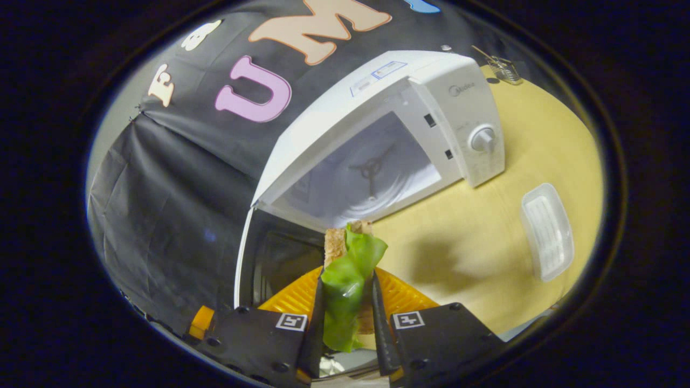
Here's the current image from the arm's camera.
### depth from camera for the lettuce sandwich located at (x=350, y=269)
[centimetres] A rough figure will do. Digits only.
11

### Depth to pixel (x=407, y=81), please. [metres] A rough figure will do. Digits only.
0.13

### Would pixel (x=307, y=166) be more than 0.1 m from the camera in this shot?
Yes

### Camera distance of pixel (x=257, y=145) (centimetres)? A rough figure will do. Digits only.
64

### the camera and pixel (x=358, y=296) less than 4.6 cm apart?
No

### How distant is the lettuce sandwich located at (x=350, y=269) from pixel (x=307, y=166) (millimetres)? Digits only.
169

